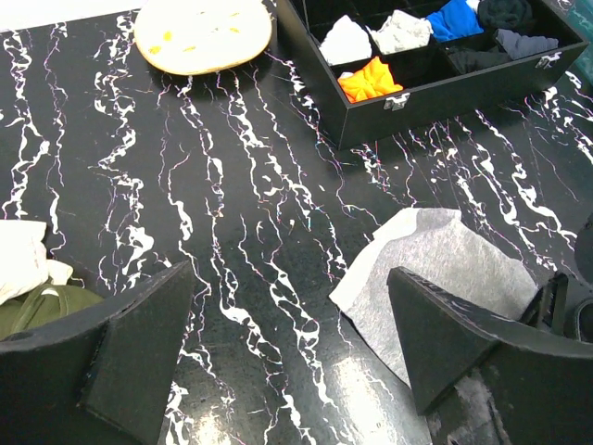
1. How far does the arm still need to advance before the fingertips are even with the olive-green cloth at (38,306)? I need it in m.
0.079m
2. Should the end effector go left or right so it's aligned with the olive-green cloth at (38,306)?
Left
